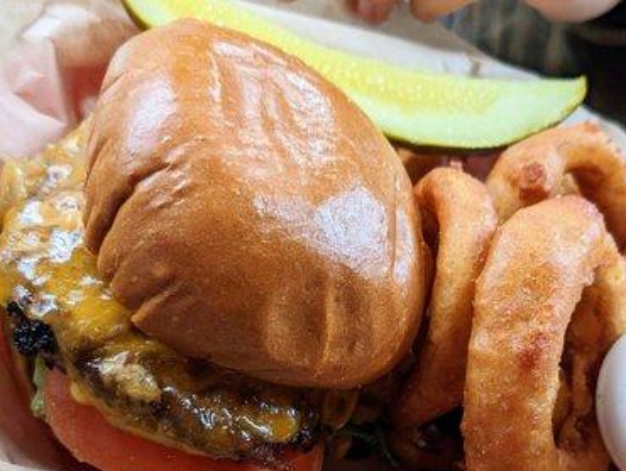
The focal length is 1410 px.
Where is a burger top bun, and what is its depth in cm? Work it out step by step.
Location: (251, 210)
Opposite edges: (115, 55), (386, 370)
Size in pixels = sqrt((386 - 115)^2 + (370 - 55)^2) = 416 px
Actual size ≈ 10.2 cm
Depth = focal length * actual size / size in pixels = 1410 * 10.2 / 416 = 34.6 cm
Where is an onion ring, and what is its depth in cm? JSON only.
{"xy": [523, 360], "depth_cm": 36.9}
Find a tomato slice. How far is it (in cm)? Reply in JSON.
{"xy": [176, 465], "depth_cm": 37.2}
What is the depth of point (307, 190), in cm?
34.6
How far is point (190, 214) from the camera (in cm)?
33.4
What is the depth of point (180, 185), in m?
0.33
